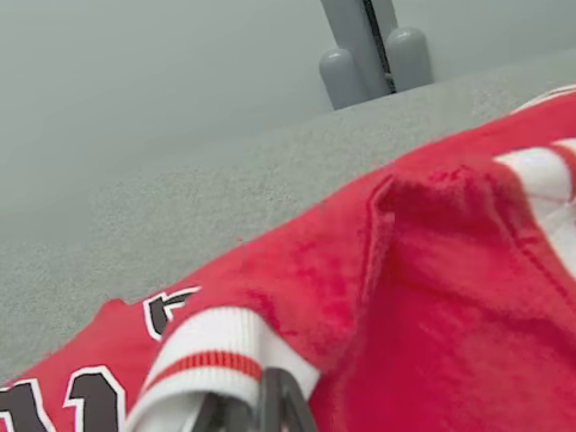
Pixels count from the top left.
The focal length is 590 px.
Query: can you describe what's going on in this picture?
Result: a red garment with white trim and black and white lettering is bunched up on a speckled grey surface. dark gripper fingers poke in at the bottom, next to a white cuff with a red stripe. behind it is a plain grey wall or panel with a grey fixture at the top.
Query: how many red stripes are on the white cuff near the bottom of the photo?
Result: just one
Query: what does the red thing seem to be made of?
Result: soft fabric
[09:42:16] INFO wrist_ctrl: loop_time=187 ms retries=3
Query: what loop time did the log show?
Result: 187 ms
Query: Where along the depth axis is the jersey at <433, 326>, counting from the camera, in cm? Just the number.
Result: 15.7
